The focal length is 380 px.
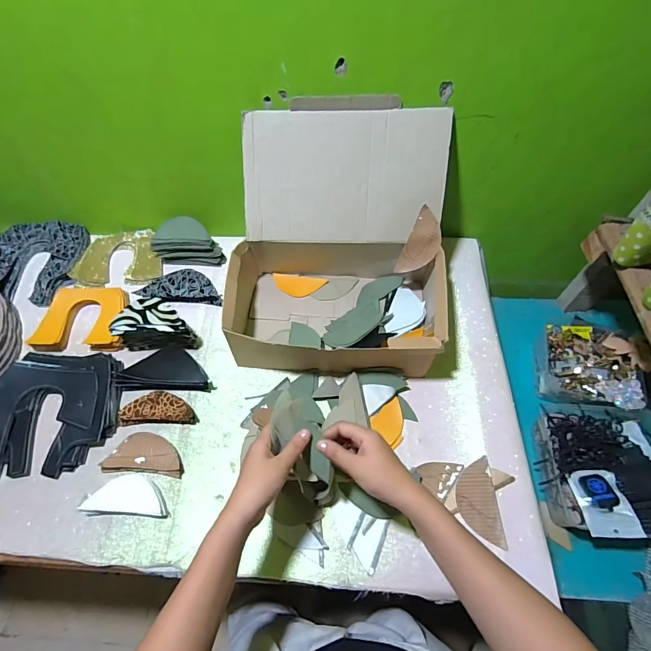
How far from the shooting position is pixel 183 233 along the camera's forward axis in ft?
2.354

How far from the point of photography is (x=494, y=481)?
50.9 cm

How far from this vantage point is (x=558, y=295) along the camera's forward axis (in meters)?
0.856

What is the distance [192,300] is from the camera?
68.2 cm

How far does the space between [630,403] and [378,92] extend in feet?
2.050

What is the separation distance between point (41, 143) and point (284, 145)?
1.363 feet

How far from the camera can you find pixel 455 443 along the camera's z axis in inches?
21.60

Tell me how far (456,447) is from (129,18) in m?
0.742

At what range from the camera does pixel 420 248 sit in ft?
2.070

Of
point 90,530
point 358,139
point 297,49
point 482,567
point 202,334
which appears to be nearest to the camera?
point 482,567

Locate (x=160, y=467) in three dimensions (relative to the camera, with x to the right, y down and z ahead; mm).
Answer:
(-243, 209, 528)

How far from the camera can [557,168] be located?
642 mm

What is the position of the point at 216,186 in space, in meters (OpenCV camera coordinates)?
(-0.206, -0.258, 0.714)

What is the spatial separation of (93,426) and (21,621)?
3.135 feet

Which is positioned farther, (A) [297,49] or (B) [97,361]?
(B) [97,361]

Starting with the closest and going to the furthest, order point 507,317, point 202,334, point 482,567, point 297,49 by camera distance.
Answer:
point 482,567, point 297,49, point 202,334, point 507,317

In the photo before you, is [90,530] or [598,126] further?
[598,126]

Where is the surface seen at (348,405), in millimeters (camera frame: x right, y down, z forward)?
(34, 124, 568)

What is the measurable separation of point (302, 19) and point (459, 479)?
64.5cm

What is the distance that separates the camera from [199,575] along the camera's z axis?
324 millimetres

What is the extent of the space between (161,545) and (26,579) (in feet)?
3.053

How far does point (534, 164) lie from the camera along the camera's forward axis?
0.640 m

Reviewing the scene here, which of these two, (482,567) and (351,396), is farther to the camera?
(351,396)
